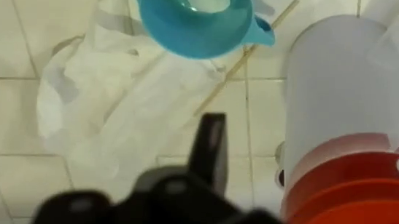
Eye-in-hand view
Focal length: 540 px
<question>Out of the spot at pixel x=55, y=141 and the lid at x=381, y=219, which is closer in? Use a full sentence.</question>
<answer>Between the spot at pixel x=55, y=141 and the lid at x=381, y=219, the one more in the foreground is the lid at x=381, y=219.</answer>
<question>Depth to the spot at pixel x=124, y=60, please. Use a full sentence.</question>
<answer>The depth of the spot at pixel x=124, y=60 is 55.5 cm.</answer>
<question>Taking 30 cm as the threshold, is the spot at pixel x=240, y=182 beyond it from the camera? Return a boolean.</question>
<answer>True</answer>
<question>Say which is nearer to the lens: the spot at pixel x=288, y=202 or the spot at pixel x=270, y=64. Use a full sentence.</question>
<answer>Comparing the spot at pixel x=288, y=202 and the spot at pixel x=270, y=64, the smaller distance from the camera belongs to the spot at pixel x=288, y=202.</answer>
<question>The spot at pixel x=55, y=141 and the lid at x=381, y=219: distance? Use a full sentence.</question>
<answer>The direct distance between the spot at pixel x=55, y=141 and the lid at x=381, y=219 works out to 37.5 cm.</answer>
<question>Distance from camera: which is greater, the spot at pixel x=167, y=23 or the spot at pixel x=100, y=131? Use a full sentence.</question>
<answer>Depth comparison of the spot at pixel x=167, y=23 and the spot at pixel x=100, y=131: the farther is the spot at pixel x=100, y=131.</answer>
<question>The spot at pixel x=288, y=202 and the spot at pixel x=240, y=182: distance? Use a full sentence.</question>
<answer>Taking depth into account, the spot at pixel x=288, y=202 and the spot at pixel x=240, y=182 are 29.9 cm apart.</answer>
